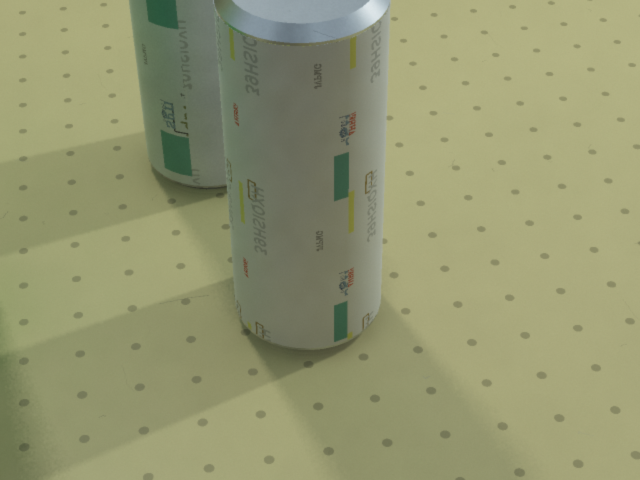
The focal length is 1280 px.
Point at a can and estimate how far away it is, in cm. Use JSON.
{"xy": [305, 163], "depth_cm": 39.3}
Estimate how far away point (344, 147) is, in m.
0.393
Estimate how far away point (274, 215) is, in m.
0.410
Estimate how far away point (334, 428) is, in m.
0.427
